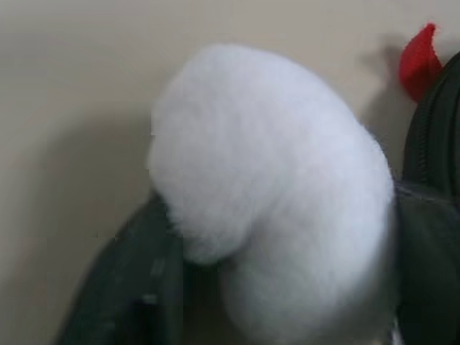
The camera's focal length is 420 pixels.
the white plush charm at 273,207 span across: 45 millimeters.
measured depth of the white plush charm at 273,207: 74 millimeters.
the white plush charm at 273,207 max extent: 67 millimeters.
